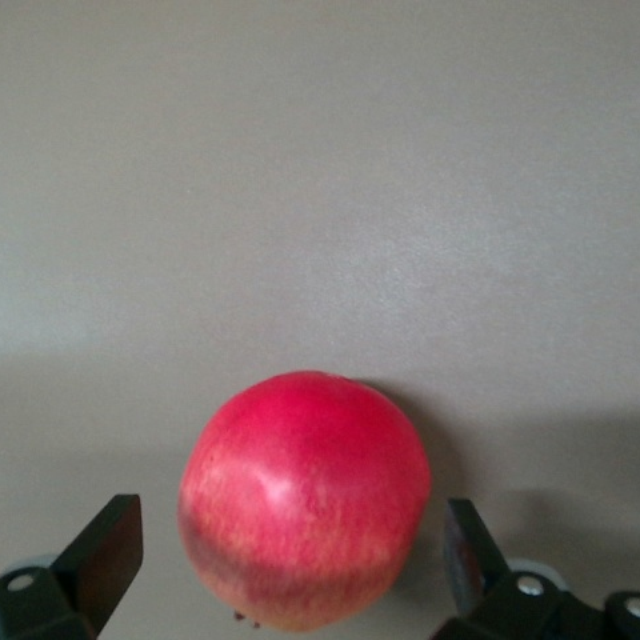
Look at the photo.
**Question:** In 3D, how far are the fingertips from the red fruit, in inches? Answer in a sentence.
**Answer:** Distance is 1.3 inches.

